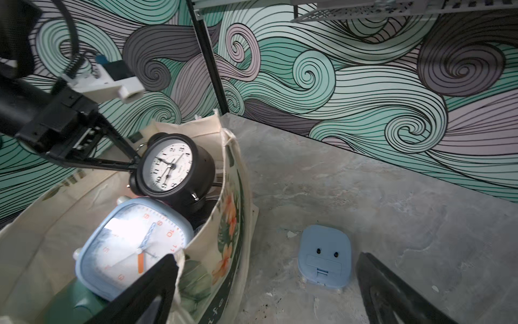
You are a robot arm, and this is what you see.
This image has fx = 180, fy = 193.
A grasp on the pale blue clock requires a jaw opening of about 0.090 m.
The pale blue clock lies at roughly 0.324 m from the camera.
